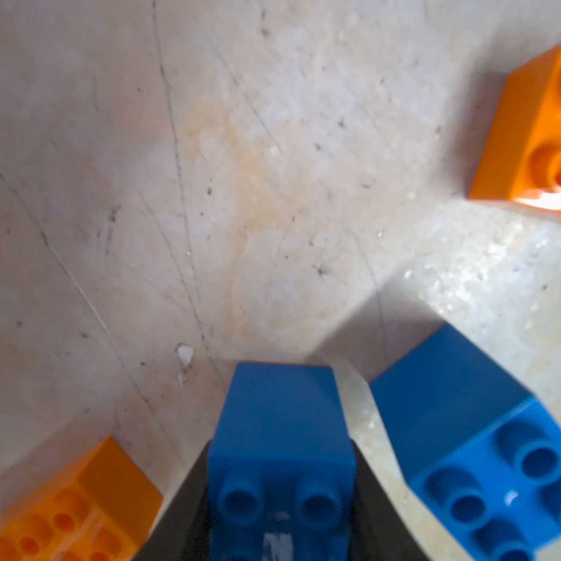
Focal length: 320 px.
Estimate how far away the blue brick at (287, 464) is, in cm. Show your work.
Physical size ≈ 3.2 cm
Opposite edges: (208, 461), (356, 467)
Size in the image = sqrt((356 - 208)^2 + (467 - 461)^2) = 148 px
Depth = focal length * physical size / size in the image = 320 * 3.2 / 148 = 6.9 cm
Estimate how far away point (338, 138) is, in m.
0.09
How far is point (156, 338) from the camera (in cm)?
10.3
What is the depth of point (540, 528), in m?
0.07
